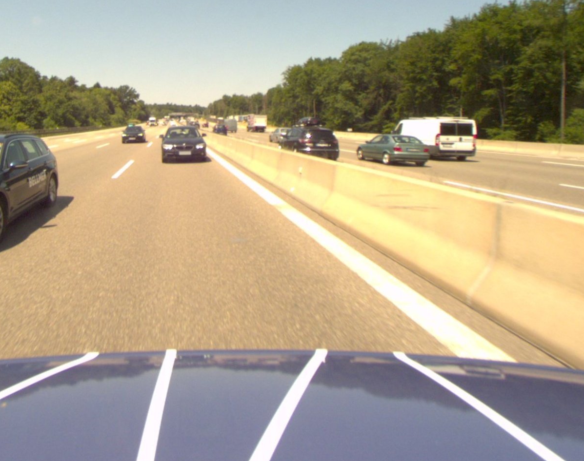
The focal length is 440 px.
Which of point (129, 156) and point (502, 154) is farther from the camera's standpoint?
point (502, 154)

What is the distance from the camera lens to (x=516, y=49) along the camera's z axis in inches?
2931

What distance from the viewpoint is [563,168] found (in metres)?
23.9

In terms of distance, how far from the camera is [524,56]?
71.6 metres

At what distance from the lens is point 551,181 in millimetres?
18045

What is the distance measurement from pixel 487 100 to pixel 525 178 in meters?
74.0

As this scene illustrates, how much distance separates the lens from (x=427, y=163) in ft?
59.3

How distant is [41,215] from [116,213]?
1453mm

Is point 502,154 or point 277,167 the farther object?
point 502,154

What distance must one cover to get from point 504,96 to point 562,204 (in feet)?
277

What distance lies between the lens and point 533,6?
246 ft

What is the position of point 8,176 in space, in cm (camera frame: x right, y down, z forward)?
(-406, -66, 560)

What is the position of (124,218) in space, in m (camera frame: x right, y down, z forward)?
(-2.97, -0.15, 7.52)

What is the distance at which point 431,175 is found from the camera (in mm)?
18475

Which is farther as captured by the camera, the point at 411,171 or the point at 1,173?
the point at 411,171

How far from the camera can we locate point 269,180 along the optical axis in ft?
36.6

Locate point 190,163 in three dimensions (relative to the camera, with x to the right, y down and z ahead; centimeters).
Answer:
(-400, -247, 1688)

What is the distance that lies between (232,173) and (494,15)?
8112 cm

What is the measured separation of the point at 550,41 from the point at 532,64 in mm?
6550

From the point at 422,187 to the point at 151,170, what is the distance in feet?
27.7

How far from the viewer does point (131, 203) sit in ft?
29.1

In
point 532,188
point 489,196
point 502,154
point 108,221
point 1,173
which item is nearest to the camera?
point 1,173

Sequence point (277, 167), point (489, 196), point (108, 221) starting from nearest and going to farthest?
point (108, 221)
point (277, 167)
point (489, 196)
